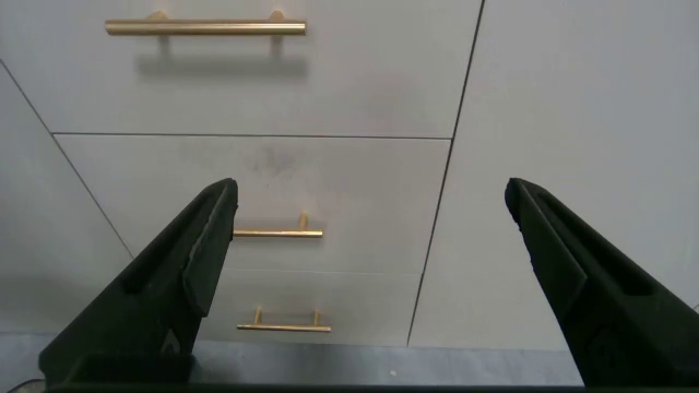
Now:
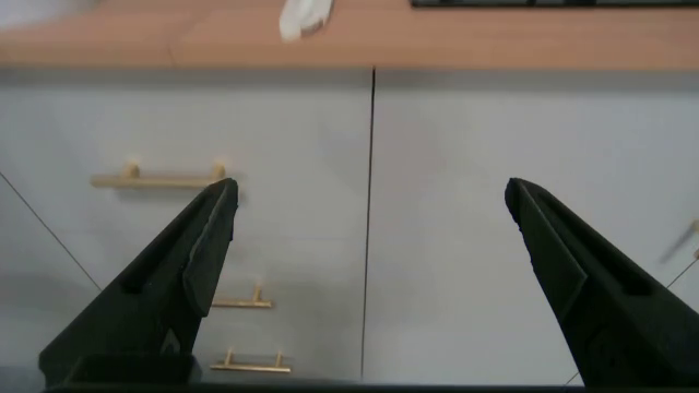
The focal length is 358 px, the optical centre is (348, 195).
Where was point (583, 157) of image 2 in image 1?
out of view
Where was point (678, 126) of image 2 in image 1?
out of view
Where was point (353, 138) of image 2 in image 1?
out of view
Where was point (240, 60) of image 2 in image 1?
out of view
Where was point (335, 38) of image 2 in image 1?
out of view
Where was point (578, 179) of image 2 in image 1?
out of view
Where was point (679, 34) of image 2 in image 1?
out of view
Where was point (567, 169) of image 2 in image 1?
out of view
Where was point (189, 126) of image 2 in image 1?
out of view
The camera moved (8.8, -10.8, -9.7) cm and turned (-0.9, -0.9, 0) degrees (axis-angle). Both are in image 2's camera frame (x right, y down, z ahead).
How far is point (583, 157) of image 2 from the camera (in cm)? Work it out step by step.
Match in image 1: out of view, so can't triangulate
Depth ≈ 37.7 cm
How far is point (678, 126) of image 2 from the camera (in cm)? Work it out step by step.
Match in image 1: out of view, so can't triangulate
Depth ≈ 34.8 cm
